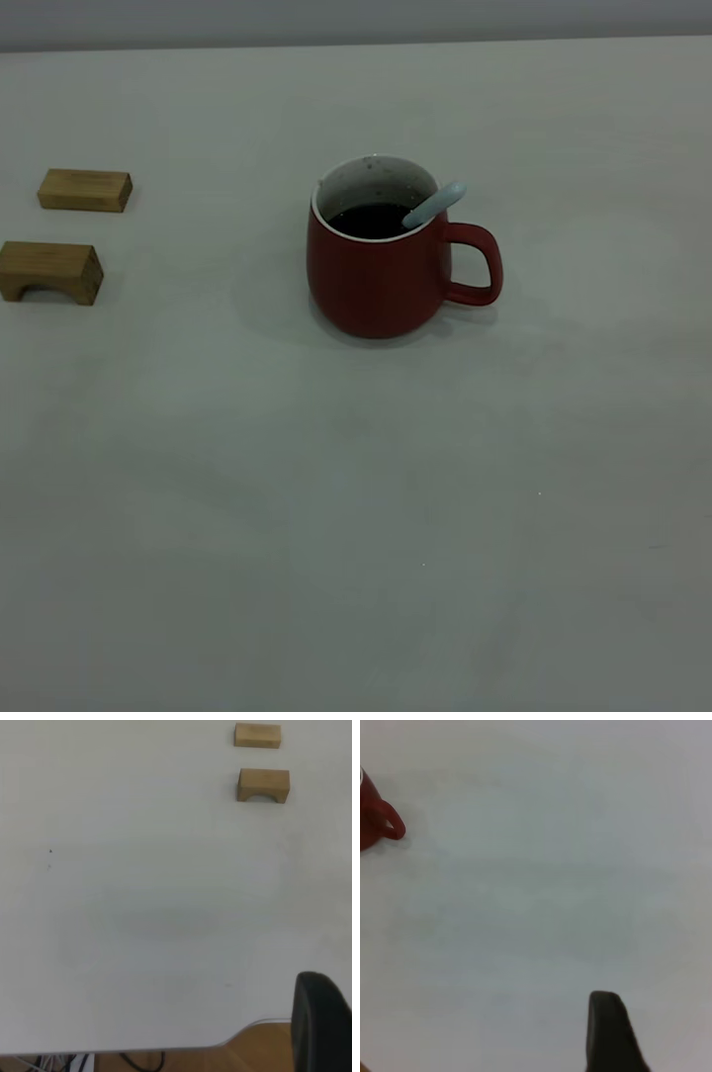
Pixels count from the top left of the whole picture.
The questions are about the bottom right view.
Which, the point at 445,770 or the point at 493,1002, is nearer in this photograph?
the point at 493,1002

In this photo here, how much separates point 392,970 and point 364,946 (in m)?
0.046

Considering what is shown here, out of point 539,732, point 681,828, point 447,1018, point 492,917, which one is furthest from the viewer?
point 539,732

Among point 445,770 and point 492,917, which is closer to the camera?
point 492,917

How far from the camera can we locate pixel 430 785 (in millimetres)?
624

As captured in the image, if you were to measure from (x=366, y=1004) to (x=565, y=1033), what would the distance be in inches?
8.46

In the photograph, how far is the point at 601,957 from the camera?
0.509 m

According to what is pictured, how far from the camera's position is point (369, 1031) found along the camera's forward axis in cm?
46.1

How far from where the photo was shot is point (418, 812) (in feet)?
1.971

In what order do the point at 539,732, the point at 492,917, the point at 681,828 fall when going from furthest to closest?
the point at 539,732 > the point at 681,828 > the point at 492,917

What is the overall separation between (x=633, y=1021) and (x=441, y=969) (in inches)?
8.45

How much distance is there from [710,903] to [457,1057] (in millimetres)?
341

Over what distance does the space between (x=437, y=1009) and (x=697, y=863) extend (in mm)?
361

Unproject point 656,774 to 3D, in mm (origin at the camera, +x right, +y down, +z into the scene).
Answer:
(168, -170, 643)

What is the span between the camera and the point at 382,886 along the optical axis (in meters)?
0.545

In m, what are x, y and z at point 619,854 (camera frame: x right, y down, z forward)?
(0.106, -0.053, 0.577)

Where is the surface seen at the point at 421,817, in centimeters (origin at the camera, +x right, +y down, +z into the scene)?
(-15.5, -10.6, 59.7)

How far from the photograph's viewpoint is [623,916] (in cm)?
53.5

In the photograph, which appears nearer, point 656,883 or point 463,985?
point 463,985

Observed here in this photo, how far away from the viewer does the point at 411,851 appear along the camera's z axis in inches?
22.49

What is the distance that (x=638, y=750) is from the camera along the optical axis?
26.21 inches

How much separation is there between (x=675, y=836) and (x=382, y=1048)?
433 mm

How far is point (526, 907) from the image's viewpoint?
53.7 centimetres
